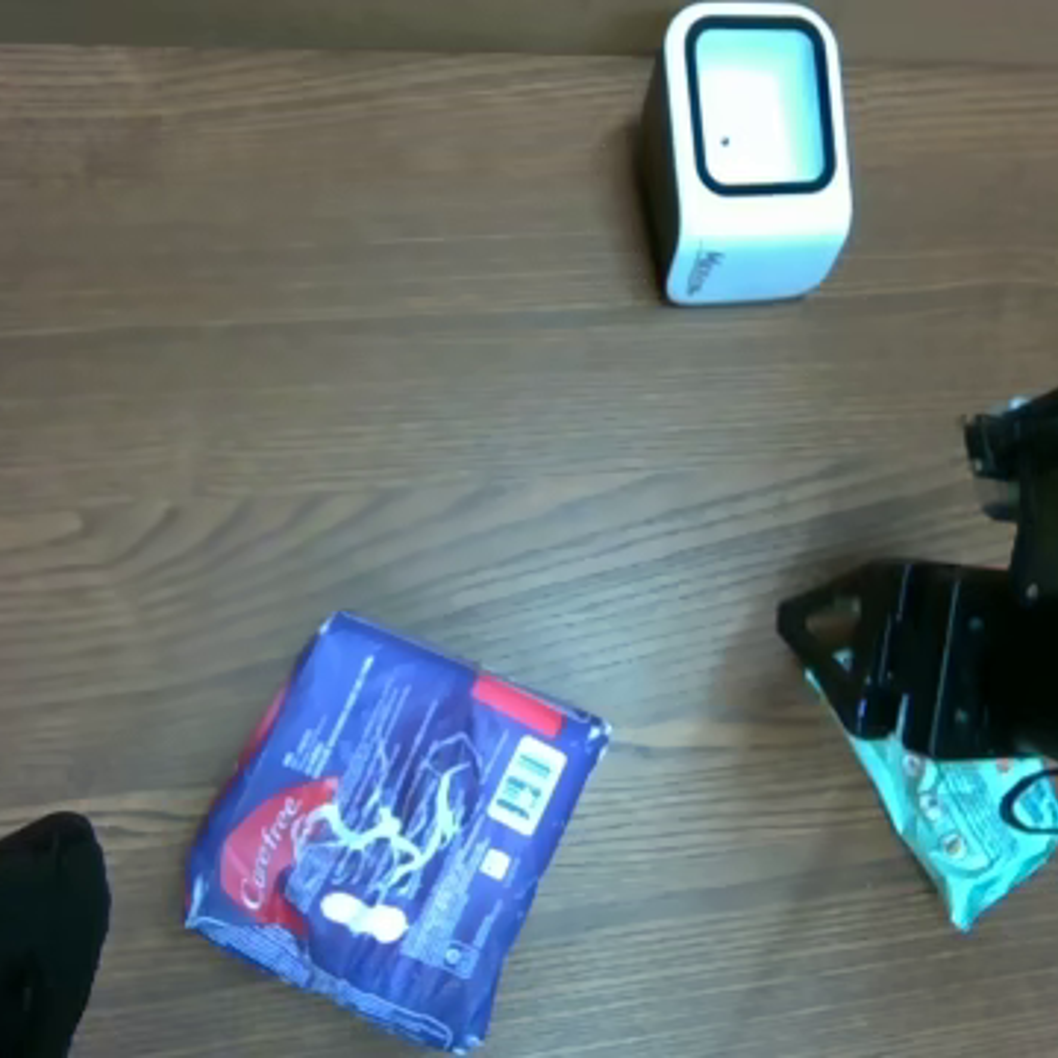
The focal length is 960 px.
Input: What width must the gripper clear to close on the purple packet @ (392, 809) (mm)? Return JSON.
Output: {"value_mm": 116}
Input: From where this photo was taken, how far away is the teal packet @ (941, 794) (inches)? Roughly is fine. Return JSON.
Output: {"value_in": 16}
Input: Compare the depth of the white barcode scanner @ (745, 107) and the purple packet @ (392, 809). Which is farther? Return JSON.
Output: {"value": "white barcode scanner"}
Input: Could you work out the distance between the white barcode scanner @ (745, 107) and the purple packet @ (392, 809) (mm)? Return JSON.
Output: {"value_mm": 350}
